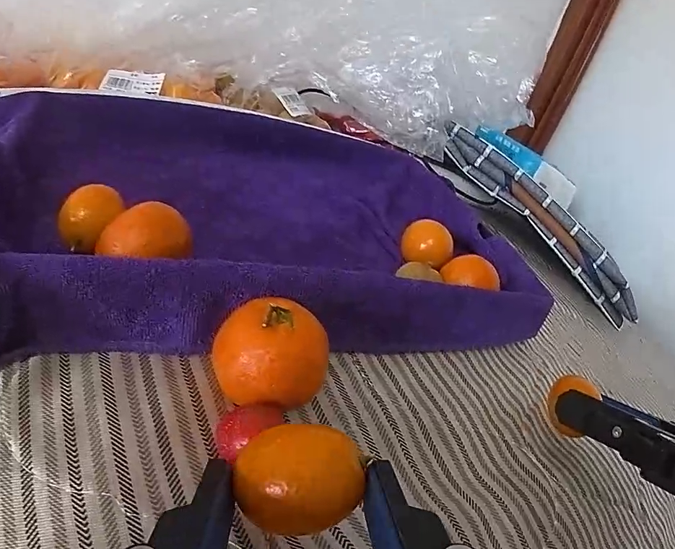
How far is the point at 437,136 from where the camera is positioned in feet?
1.43

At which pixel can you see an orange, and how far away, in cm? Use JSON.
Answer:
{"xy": [299, 480], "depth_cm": 9.8}

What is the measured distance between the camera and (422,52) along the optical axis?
42.3 cm

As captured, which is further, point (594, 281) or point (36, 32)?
point (594, 281)

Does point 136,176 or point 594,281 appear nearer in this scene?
point 136,176

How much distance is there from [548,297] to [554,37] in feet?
2.08

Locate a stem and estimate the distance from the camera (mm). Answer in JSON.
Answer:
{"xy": [278, 316], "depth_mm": 149}

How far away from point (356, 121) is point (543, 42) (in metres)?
0.48

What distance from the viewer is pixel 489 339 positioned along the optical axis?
0.825ft

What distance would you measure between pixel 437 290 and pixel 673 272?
1.847 ft

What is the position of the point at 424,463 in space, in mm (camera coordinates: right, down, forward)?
(37, 77, 169)

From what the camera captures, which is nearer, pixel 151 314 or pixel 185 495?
pixel 185 495

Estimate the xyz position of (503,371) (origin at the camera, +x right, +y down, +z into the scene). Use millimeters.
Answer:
(102, 55, 252)

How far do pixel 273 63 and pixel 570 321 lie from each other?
378 mm

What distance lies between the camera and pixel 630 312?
42.0cm

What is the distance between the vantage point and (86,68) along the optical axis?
13.11 inches

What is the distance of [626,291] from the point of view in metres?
0.42

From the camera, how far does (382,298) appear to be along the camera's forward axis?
0.19m

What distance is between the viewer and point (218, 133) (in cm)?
31.5

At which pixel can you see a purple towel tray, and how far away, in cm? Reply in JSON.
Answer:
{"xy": [234, 292], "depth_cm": 15.9}

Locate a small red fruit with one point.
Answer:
(246, 427)
